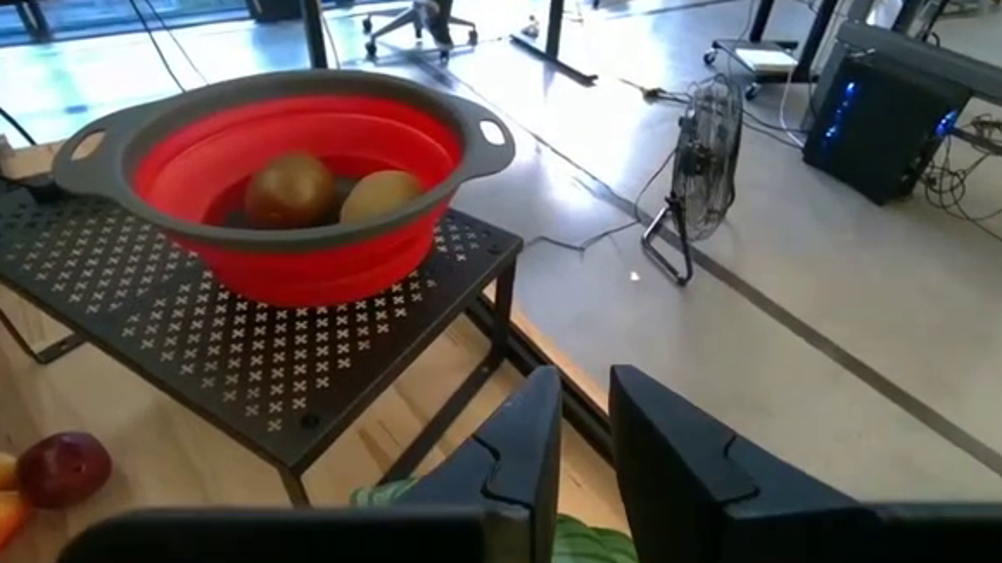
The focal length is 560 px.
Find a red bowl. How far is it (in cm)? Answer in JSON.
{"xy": [173, 161], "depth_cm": 33.6}
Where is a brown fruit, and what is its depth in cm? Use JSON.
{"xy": [292, 187], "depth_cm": 35.2}
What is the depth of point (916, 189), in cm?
252.9
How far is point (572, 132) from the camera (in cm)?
268.2
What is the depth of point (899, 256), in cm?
216.8
